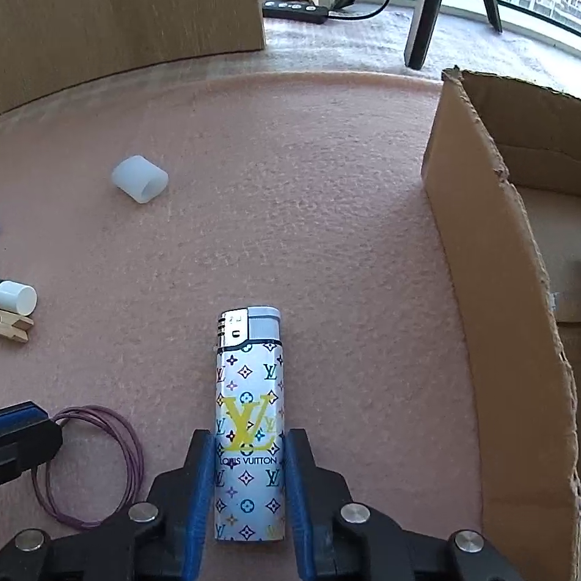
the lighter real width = 2.2 cm.
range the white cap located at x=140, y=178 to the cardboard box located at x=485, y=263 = 16.0 cm.
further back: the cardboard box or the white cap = The white cap.
